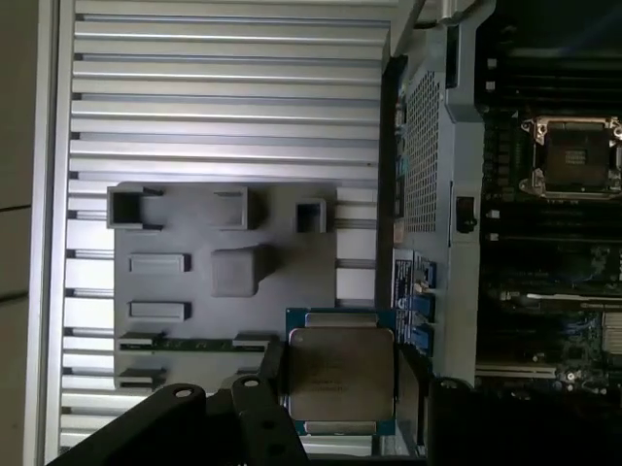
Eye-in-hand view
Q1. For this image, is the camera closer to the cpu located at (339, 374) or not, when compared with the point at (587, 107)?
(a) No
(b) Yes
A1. b

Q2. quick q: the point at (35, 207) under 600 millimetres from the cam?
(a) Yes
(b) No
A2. a

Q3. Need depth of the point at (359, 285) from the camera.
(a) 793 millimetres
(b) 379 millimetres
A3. b

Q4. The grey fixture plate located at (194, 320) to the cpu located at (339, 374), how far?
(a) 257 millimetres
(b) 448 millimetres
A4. a

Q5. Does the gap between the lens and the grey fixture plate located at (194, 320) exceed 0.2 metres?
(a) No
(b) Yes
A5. b

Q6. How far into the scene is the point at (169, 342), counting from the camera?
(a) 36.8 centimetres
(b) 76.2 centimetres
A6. a

